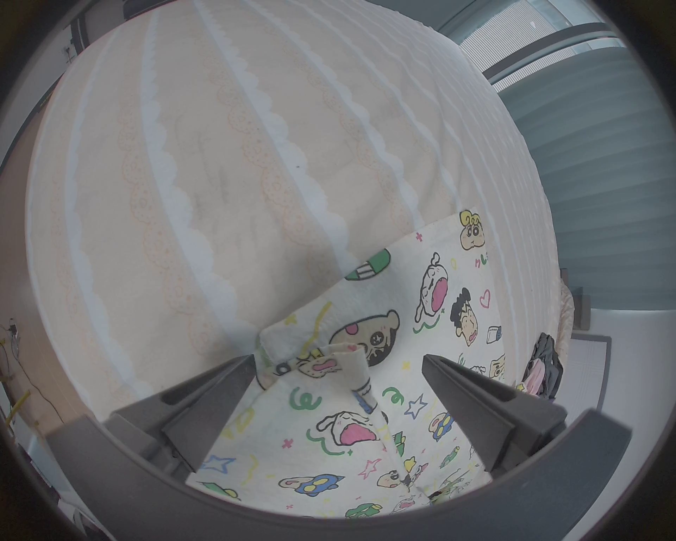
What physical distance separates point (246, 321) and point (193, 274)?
0.039m

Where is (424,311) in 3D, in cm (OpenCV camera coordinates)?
(7.5, 3.5, 14.6)

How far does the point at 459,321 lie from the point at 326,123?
0.723 ft

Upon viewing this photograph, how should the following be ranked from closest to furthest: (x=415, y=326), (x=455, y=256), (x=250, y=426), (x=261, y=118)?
(x=250, y=426) < (x=261, y=118) < (x=415, y=326) < (x=455, y=256)

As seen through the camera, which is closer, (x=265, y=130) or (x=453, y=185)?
(x=265, y=130)

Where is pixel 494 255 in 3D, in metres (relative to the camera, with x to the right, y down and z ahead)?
(0.223, -0.022, 0.209)

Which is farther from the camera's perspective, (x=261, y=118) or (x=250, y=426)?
(x=261, y=118)

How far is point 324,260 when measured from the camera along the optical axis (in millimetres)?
112

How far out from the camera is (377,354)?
0.123m

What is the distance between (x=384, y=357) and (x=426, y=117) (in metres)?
0.265

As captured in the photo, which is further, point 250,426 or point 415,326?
point 415,326

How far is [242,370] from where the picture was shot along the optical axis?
0.253 ft

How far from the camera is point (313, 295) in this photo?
10.9 centimetres

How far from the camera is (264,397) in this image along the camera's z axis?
3.29 inches

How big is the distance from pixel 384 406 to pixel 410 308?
8.2 centimetres

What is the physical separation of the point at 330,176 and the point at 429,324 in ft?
0.475

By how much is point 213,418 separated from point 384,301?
11.7 centimetres

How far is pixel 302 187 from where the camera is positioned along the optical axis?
109 millimetres

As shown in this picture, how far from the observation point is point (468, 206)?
183mm

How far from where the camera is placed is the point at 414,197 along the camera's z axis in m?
0.146

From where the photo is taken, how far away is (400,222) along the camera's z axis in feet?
0.451

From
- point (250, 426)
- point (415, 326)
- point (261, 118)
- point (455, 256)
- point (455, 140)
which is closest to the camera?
point (250, 426)

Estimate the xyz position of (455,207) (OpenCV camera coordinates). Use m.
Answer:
(0.129, -0.068, 0.172)
